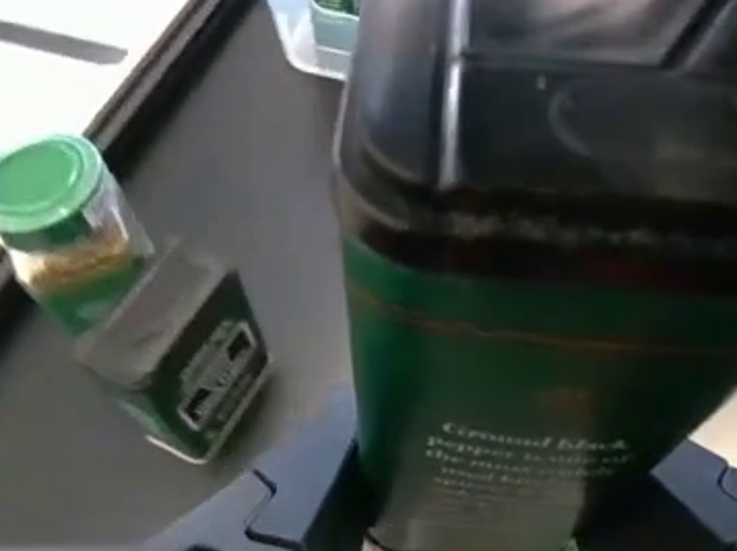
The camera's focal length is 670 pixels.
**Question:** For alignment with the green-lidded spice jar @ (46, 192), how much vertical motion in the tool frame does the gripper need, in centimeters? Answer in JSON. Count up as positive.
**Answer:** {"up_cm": 1.3}

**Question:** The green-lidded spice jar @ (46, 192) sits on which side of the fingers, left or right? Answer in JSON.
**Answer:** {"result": "left"}

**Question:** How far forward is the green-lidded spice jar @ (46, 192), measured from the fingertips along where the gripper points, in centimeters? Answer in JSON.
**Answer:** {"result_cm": 12.7}

